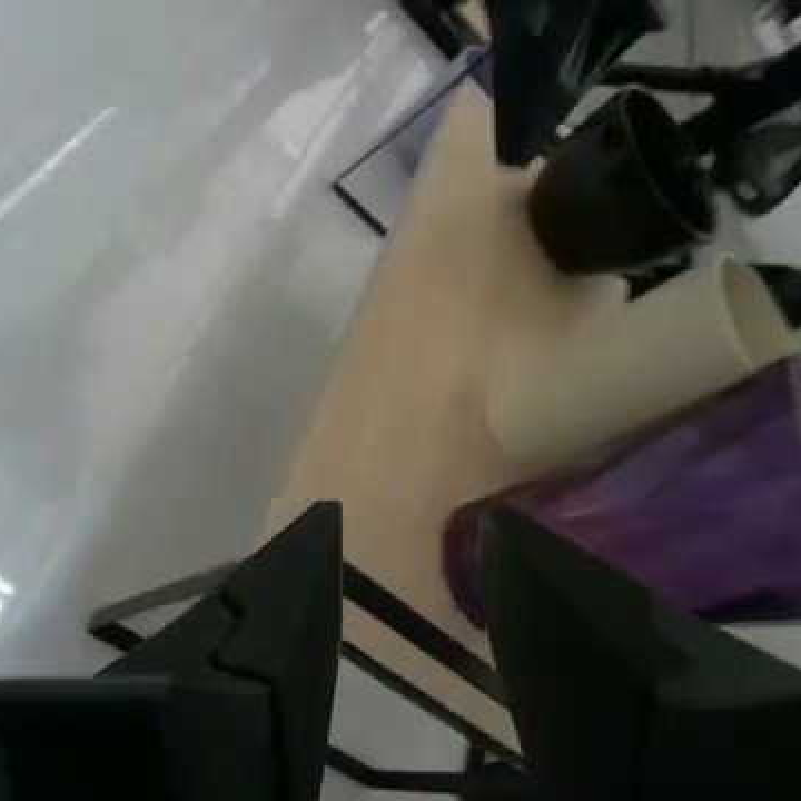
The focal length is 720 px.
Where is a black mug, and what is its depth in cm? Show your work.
Pixel: (646, 214)
Opposite edges: (575, 131), (657, 258)
Apparent size = √((657 − 575)² + (258 − 131)²) = 151 px
True size ≈ 9.0 cm
Depth = focal length × true size / apparent size = 720 × 9.0 / 151 = 42.9 cm
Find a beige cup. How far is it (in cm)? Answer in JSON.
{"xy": [646, 359], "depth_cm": 30.6}
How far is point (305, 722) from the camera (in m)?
0.070
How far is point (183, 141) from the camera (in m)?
0.463
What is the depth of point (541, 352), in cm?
39.4
